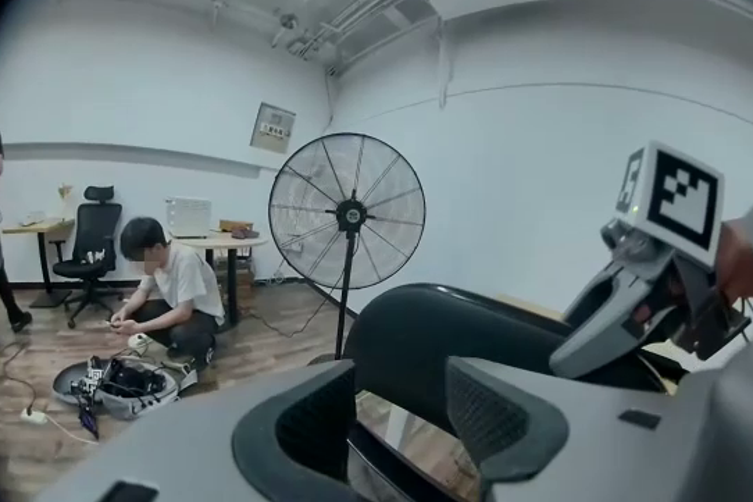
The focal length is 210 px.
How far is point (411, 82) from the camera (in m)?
1.653
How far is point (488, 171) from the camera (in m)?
1.288
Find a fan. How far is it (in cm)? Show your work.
Position in the image: (346, 205)
Edges: (294, 266), (422, 198)
Apparent size = sqrt((422 - 294)**2 + (266 - 198)**2) = 145 px
True size ~ 75.2 cm
Distance = focal length * true size / apparent size = 210 * 75.2 / 145 = 108.9 cm
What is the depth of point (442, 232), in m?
1.521
